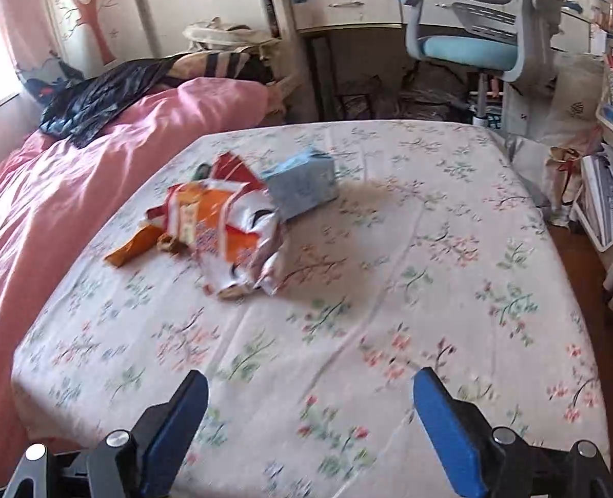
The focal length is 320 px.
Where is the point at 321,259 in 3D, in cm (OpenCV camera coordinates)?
(1.2, 0.8, 24.5)

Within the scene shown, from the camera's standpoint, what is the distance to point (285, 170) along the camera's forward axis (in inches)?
10.21

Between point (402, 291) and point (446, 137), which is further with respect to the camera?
point (446, 137)

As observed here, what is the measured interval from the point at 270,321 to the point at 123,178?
373 millimetres

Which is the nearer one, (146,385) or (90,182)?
(146,385)

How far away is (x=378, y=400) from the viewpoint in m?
0.150

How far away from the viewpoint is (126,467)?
0.181ft

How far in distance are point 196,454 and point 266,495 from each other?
0.155ft

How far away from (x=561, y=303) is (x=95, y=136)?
0.865 m

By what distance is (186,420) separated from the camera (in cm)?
8.3

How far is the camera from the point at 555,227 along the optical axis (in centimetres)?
81.8

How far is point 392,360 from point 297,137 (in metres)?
0.367

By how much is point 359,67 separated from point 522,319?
1.718 meters

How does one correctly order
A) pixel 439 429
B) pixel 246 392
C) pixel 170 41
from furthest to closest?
pixel 170 41 → pixel 246 392 → pixel 439 429

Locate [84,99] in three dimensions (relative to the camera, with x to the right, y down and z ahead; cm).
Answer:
(-84.4, -61.8, 89.9)

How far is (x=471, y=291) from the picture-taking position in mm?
194

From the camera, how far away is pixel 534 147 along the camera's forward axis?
76.4 centimetres

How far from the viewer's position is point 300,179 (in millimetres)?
261

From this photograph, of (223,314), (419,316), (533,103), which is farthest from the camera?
(533,103)

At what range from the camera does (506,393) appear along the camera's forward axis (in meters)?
0.134

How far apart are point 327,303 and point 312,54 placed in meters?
1.342

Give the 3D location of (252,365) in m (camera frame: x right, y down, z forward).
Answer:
(-0.034, 0.070, 0.182)

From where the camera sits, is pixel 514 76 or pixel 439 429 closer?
pixel 439 429
